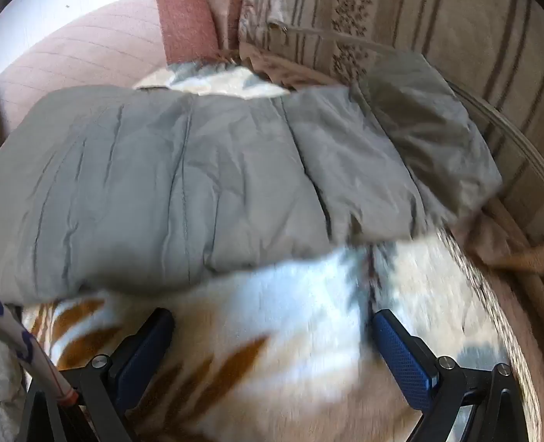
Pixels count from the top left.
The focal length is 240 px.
Estimate how far pixel 112,100 lies from pixel 188,49 in the physical scene. Use millimetres. It's about 296 millimeters.
Estimate how far pixel 218,153 lies from pixel 335,276 in the physical scene. Use millimetres. It's about 94 millimeters.
Estimate how far pixel 279,199 lies from pixel 393,365 in the physical scene. Use millimetres. It's about 96 millimeters.
